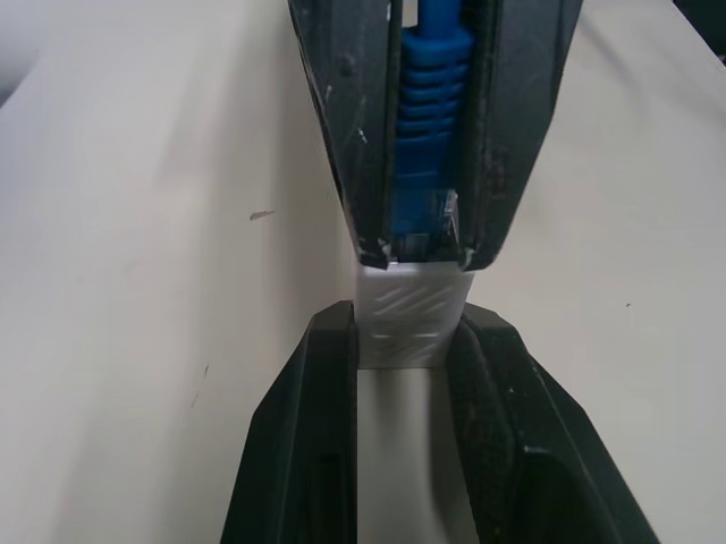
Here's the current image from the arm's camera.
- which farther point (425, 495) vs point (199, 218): point (199, 218)
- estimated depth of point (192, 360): 10.1 centimetres
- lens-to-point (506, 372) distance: 6.7 centimetres
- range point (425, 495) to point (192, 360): 5.8 centimetres
